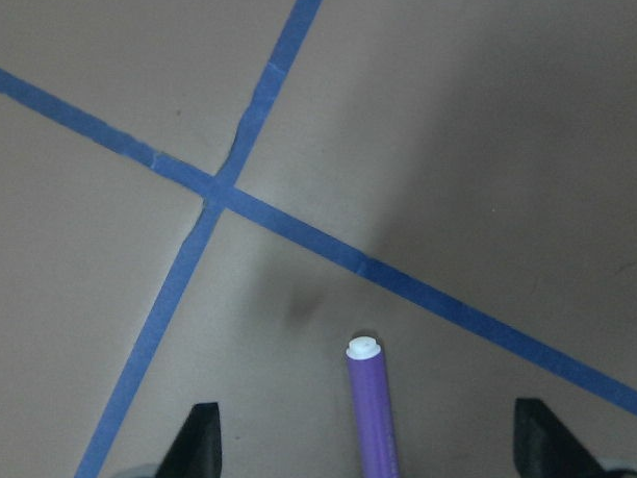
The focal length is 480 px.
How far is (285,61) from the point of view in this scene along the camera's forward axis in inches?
8.07

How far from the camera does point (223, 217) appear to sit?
214 mm

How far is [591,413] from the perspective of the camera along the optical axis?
8.34 inches

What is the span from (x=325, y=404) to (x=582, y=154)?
6.13 inches

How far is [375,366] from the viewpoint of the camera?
20.5 centimetres

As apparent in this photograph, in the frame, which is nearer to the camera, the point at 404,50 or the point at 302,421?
the point at 404,50

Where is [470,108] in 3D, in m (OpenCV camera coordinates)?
(0.064, -0.055, 0.202)

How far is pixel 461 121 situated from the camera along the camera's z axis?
7.97 inches

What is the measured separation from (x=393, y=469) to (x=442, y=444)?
0.025m

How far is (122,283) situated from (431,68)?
165 mm

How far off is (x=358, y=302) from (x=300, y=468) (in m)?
0.083

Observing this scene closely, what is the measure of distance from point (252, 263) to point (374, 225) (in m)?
0.057

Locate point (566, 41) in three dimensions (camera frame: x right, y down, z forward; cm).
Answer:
(10.2, -8.1, 19.6)

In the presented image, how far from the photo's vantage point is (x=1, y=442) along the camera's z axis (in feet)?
0.765

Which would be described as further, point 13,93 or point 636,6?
point 13,93

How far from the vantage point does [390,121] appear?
20.5cm

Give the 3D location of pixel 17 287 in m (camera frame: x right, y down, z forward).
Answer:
(-0.139, 0.023, 0.224)

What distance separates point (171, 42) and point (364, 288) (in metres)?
0.135

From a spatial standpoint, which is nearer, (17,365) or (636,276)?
(636,276)

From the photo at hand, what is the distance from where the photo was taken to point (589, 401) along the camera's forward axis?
0.211 m

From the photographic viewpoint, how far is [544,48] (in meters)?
0.197
